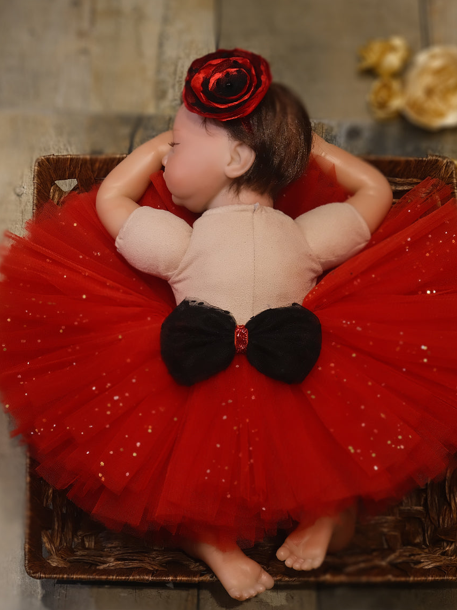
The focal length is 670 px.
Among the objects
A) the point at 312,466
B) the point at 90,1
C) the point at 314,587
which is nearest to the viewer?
the point at 312,466

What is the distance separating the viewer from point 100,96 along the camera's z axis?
3.45 feet

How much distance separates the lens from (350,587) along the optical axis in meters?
0.90

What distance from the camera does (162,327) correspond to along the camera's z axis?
2.41 ft

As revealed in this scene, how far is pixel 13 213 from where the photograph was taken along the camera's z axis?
85 centimetres

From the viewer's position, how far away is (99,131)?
97 centimetres

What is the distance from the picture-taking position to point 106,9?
1.08 meters

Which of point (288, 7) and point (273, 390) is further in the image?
point (288, 7)

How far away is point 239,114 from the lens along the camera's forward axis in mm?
731

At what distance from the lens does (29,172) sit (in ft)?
2.78

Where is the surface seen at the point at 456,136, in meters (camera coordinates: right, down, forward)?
(0.38, -0.28, 1.09)

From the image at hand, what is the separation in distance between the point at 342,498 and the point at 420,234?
314mm

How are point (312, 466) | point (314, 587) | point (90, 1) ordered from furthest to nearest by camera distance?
point (90, 1) → point (314, 587) → point (312, 466)

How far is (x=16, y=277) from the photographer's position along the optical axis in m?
0.76

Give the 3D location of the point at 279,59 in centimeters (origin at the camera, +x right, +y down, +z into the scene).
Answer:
(8, -40, 109)

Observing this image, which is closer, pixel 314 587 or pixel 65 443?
pixel 65 443

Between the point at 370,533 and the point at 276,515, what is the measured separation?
22 cm

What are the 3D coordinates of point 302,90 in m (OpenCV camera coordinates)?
(0.12, -0.35, 1.09)

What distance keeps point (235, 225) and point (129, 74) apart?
16.9 inches

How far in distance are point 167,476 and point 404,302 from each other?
1.04 ft

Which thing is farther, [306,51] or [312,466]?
[306,51]

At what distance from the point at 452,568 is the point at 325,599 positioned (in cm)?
19

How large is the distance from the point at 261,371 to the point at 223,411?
0.06 meters
